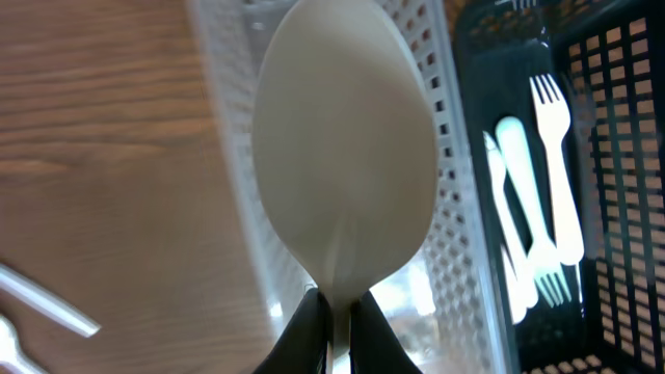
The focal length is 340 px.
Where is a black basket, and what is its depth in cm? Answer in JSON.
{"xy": [594, 39], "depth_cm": 22.5}
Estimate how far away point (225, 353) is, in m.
0.28
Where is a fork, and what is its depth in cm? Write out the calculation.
Location: (511, 136)
Opposite edges: (504, 117), (557, 304)
Apparent size = sqrt((557 - 504)^2 + (304 - 117)^2) = 194 px
Real size ≈ 16.7 cm
Depth = focal length * real size / apparent size = 340 * 16.7 / 194 = 29.3 cm
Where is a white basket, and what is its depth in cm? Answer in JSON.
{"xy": [453, 339], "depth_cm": 28.3}
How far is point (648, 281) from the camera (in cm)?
23.8
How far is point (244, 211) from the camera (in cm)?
27.1
